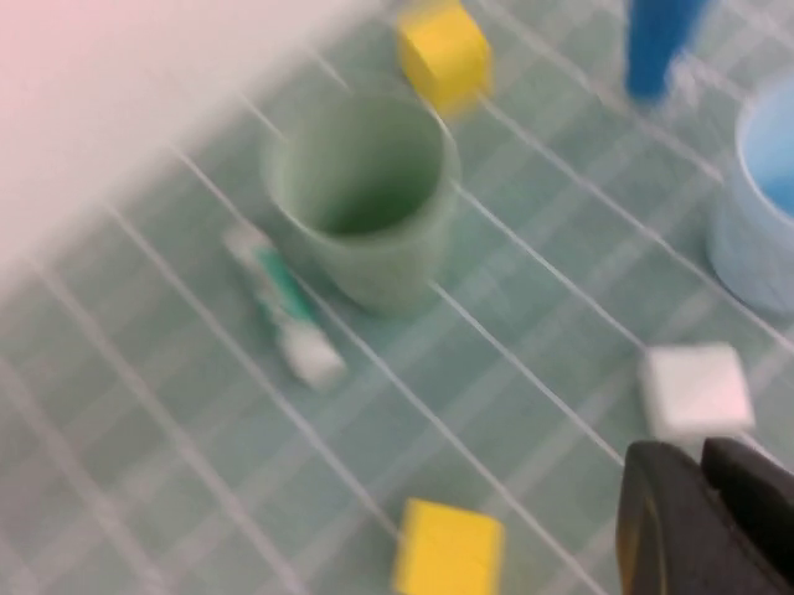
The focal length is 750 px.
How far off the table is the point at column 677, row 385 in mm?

Roughly 28 mm

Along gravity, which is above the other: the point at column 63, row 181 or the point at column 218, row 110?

The point at column 63, row 181

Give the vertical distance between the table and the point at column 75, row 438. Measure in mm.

Roughly 0 mm

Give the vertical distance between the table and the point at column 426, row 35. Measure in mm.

Roughly 33 mm

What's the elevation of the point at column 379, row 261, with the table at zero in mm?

Roughly 75 mm

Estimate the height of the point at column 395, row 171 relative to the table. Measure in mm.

Roughly 52 mm

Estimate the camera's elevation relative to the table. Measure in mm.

Roughly 352 mm

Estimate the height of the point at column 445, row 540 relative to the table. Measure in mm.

Roughly 36 mm

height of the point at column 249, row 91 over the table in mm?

Roughly 20 mm

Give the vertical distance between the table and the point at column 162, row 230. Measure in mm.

Roughly 0 mm

